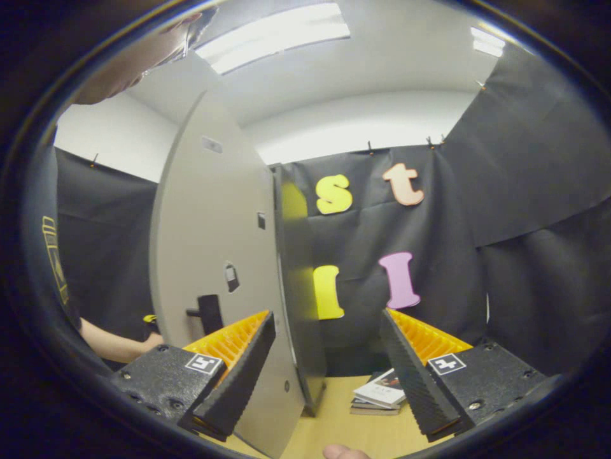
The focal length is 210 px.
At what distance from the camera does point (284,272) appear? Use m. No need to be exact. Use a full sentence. The camera sees point (284,272) at a depth of 0.48 m.
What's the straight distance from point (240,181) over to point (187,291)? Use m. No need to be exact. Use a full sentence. Between point (240,181) and point (187,291), the distance is 0.25 m.
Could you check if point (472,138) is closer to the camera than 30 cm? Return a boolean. false
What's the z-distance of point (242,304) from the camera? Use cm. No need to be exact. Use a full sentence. Point (242,304) is at a depth of 29 cm.
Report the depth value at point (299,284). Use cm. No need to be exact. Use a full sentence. Along the camera's viewing axis, point (299,284) is 56 cm out.
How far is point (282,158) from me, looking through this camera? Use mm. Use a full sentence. Point (282,158) is at a depth of 1306 mm.
